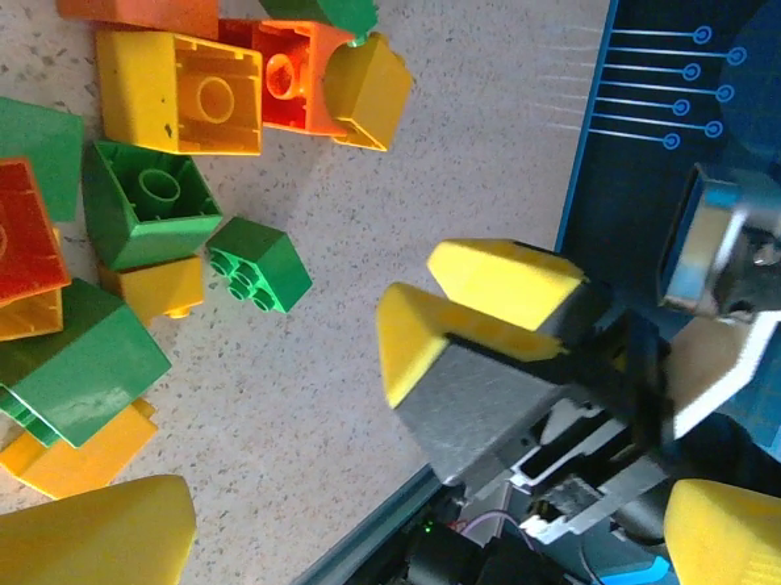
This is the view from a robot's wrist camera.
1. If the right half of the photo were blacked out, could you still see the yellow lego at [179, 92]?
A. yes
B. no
A.
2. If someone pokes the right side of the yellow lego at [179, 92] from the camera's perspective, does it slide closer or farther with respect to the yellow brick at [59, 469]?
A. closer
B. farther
A.
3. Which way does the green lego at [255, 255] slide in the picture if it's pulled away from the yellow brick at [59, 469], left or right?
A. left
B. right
B.
